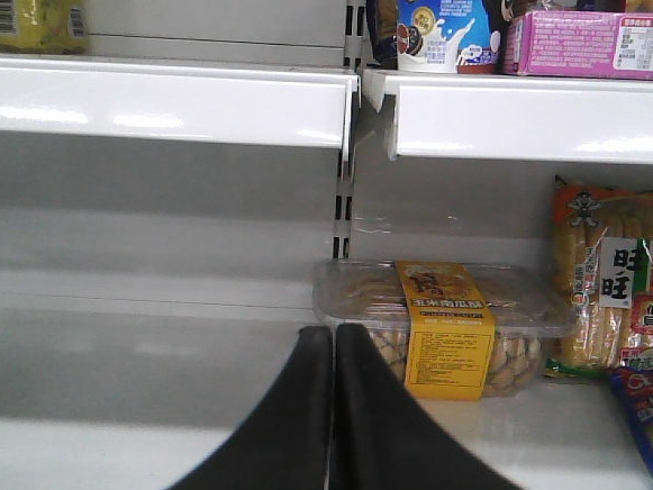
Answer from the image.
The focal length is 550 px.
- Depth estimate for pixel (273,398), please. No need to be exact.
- Approximately 9 centimeters
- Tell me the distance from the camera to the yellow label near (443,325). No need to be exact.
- Approximately 48 centimeters
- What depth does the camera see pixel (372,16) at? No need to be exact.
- Approximately 48 centimeters
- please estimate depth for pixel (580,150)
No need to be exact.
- Approximately 22 centimeters
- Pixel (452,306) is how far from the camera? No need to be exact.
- Approximately 50 centimeters
